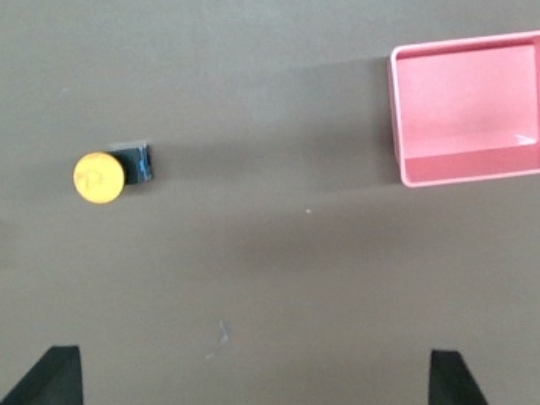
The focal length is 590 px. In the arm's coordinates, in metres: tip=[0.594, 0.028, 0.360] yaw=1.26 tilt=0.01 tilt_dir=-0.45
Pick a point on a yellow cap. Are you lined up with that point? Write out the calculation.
Yellow cap: at (98, 178)
Where the gripper would land: (285, 165)
Offset right in the picture ~ -0.140 m
Offset up in the picture ~ 0.005 m, ignoring height (the point only appears below the landing spot because of the viewpoint)
Picture right, in the arm's axes = (cos(yaw), sin(yaw)) = (cos(1.26), sin(1.26)) = (0.306, 0.952)
Picture up, in the arm's axes = (-sin(yaw), cos(yaw)) = (-0.952, 0.306)
Move = offset right * picture right + offset up * picture up = -0.140 * (0.306, 0.952) + 0.005 * (-0.952, 0.306) = (-0.048, -0.132) m
Goal = tip + move = (0.594, 0.028) + (-0.048, -0.132) = (0.546, -0.104) m
Length of the move = sqrt((-0.048)**2 + (-0.132)**2) = 0.140 m
Lined up (within 0.02 m)? 0.140 >= 0.02, so no
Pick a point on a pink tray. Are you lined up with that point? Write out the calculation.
Pink tray: at (488, 106)
Where the gripper would land: (285, 165)
Offset right in the picture ~ 0.179 m
Offset up in the picture ~ 0.050 m
Picture right, in the arm's axes = (cos(yaw), sin(yaw)) = (cos(1.26), sin(1.26)) = (0.306, 0.952)
Picture up, in the arm's axes = (-sin(yaw), cos(yaw)) = (-0.952, 0.306)
Move = offset right * picture right + offset up * picture up = 0.179 * (0.306, 0.952) + 0.050 * (-0.952, 0.306) = (0.007, 0.186) m
Goal = tip + move = (0.594, 0.028) + (0.007, 0.186) = (0.601, 0.214) m
Length of the move = sqrt(0.007**2 + 0.186**2) = 0.186 m
Lined up (within 0.02 m)? 0.186 >= 0.02, so no
